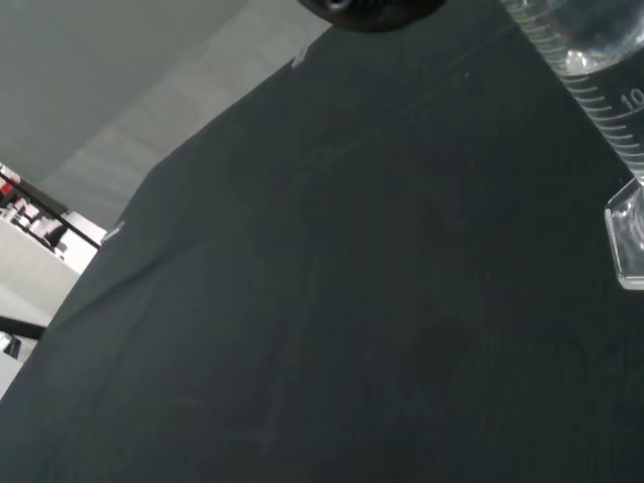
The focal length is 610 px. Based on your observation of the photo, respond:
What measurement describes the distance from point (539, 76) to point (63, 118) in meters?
2.143

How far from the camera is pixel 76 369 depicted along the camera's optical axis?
565mm

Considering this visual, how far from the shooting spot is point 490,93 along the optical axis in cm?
37.2

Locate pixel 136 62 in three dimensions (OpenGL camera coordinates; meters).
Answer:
(-0.590, 0.564, -1.941)

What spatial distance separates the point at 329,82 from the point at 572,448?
0.486m

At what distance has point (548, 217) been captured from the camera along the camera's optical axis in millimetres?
265

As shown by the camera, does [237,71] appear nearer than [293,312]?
No

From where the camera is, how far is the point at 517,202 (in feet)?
0.938

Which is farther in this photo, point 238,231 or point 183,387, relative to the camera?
point 238,231

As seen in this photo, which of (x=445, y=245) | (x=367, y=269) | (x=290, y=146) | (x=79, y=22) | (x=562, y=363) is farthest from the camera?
(x=79, y=22)

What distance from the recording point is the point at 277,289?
39.6 cm

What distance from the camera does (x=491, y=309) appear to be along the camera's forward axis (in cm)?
25.2

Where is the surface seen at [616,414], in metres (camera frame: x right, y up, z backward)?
(0.089, -0.052, -0.189)

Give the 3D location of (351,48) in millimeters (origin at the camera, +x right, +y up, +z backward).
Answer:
(28, 200, -637)

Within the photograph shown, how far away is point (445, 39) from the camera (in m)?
0.478

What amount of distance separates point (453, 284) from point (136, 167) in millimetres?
2195

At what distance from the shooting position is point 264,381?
0.334 m

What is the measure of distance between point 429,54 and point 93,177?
7.090 feet

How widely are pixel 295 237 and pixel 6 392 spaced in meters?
0.439

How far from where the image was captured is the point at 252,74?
1.907 m

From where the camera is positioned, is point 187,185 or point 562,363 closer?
point 562,363

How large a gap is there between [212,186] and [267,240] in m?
0.221

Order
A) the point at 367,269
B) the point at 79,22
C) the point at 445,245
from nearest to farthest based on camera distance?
the point at 445,245 < the point at 367,269 < the point at 79,22
